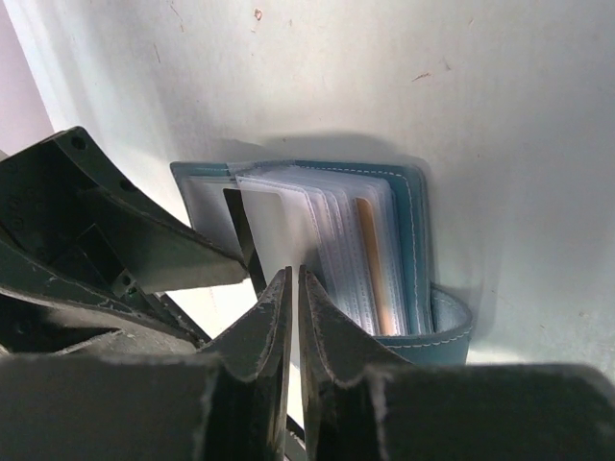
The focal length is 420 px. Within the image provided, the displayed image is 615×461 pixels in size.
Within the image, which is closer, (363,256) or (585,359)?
(585,359)

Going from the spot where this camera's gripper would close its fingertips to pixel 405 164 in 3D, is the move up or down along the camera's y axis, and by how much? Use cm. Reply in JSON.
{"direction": "up", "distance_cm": 3.7}

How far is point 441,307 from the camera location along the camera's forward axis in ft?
0.433

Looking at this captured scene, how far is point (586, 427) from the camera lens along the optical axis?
0.099 ft

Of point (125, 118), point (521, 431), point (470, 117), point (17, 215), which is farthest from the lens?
point (125, 118)

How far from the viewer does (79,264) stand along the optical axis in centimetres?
21.1

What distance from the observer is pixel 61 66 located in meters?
0.417

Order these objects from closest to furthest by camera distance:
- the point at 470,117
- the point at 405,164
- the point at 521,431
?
1. the point at 521,431
2. the point at 470,117
3. the point at 405,164

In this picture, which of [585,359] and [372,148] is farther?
[372,148]

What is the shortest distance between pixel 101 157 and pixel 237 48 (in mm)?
102

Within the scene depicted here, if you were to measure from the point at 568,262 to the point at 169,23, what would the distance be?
0.201m

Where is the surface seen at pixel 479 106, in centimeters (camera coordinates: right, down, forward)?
(4.1, -3.0, 10.0)

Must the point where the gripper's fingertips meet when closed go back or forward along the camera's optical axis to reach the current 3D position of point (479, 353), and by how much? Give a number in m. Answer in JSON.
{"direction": "back", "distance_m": 0.019}

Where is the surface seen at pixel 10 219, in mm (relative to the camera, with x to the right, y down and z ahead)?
(-137, -5, 186)

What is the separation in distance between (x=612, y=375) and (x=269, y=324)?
0.083 metres

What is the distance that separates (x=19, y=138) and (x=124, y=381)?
0.739 meters

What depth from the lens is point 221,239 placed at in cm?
21.0

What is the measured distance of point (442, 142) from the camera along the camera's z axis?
112mm

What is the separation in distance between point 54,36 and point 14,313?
1.092ft

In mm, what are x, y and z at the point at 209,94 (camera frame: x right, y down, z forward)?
(-47, -66, 199)

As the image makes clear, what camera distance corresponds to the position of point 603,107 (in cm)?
8.1

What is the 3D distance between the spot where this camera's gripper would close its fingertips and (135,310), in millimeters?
70

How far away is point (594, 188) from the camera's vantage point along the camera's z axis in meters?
0.088

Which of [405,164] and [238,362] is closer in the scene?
[238,362]

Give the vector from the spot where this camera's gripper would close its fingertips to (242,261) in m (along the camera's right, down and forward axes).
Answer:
(-0.027, -0.002, 0.051)

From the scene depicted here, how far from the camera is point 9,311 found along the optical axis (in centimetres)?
17.2

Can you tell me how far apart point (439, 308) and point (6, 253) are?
167 mm
